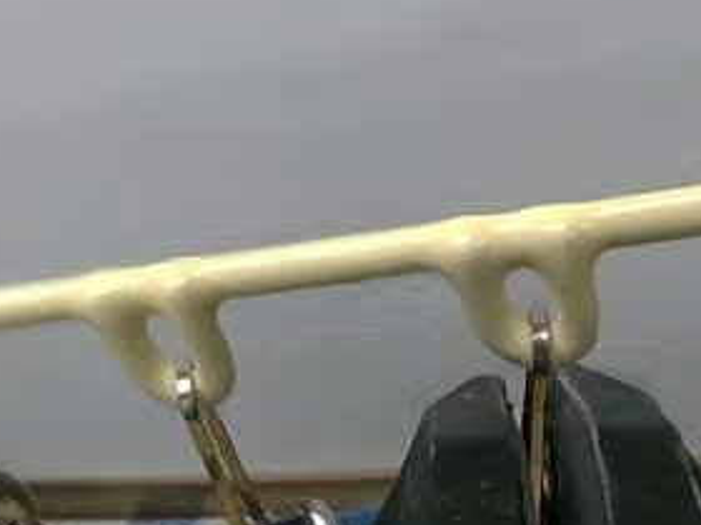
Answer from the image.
farther from viewpoint pixel (x=216, y=268) vs pixel (x=592, y=431): Pixel (x=216, y=268).
est. distance the thin metal end clip near (x=542, y=356) to pixel (x=251, y=263): 3.7cm.
pixel (x=121, y=351) camera depth: 12.7cm.
